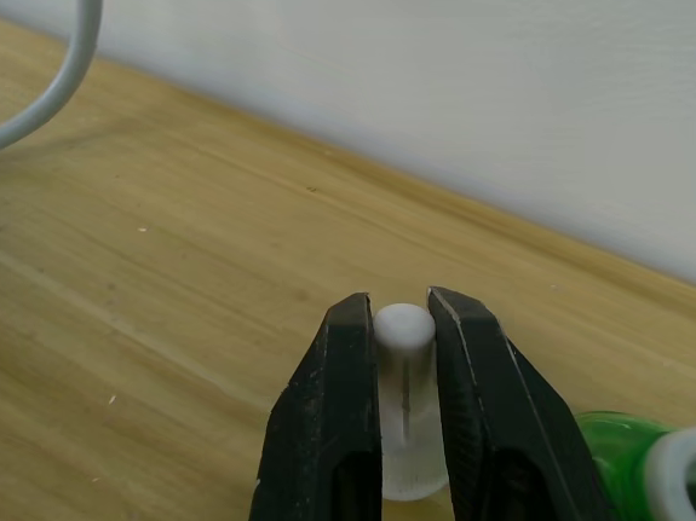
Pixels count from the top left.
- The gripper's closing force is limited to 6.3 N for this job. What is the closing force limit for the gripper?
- 6.3 N
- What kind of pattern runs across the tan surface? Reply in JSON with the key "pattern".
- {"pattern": "wood grain"}
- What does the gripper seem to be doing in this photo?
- Grasping a small whitish cylindrical object
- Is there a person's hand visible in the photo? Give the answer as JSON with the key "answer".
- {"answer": "no"}
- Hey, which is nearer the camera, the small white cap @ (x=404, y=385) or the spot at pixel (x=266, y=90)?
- The small white cap @ (x=404, y=385).
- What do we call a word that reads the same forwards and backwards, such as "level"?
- A word that reads the same in both directions is called a palindrome.
